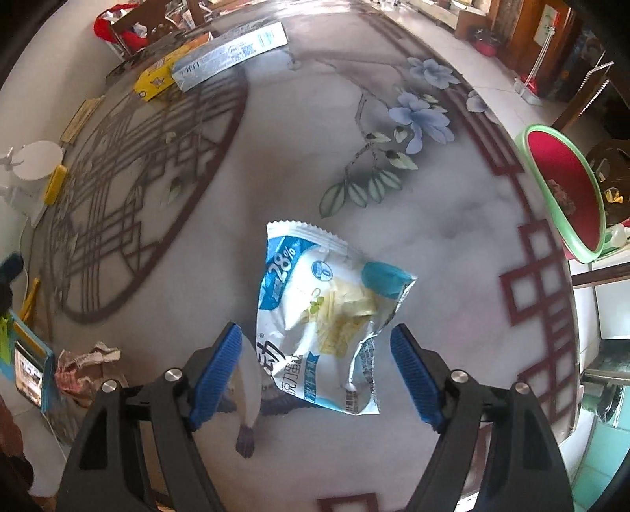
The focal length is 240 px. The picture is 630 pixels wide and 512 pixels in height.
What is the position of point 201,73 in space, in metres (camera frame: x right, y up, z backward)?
(-0.144, 0.240, -0.203)

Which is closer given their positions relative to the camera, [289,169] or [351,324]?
[351,324]

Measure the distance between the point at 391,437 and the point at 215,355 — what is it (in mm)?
119

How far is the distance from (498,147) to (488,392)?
197 millimetres

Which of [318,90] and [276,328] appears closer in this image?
[276,328]

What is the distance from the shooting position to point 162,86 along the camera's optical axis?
0.22 m

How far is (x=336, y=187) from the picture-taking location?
15.7cm

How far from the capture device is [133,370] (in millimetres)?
152

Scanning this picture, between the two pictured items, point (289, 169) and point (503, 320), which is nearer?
point (503, 320)

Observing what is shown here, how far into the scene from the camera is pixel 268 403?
5.29 inches

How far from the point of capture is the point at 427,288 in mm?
136

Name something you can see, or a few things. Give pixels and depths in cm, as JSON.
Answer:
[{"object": "blue-and-white snack wrapper", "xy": [323, 315], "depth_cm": 12.2}, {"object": "patterned round table", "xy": [276, 150], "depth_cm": 17.1}]

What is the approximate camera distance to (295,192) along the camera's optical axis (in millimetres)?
161

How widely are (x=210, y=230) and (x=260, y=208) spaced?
0.04 m

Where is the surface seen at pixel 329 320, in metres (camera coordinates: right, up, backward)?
(0.007, -0.028, -0.121)

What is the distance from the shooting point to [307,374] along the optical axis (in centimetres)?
11.8

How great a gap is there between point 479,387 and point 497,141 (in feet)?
0.67

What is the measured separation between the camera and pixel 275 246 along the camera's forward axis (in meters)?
0.12
